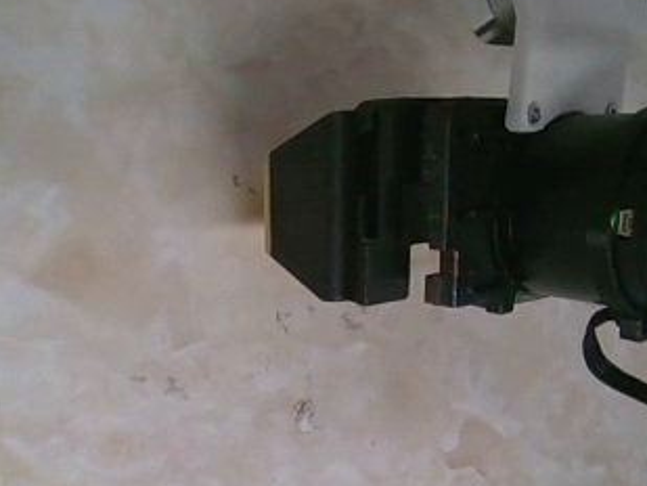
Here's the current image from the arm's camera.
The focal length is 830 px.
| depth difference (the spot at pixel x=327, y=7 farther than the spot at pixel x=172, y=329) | 6.6 cm. |
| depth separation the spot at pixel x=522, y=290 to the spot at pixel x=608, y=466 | 21.3 cm. |
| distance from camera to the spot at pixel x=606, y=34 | 27.4 cm. |
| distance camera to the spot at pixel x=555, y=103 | 26.0 cm. |
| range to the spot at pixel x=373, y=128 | 25.7 cm. |
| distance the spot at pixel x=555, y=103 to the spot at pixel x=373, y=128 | 5.5 cm. |
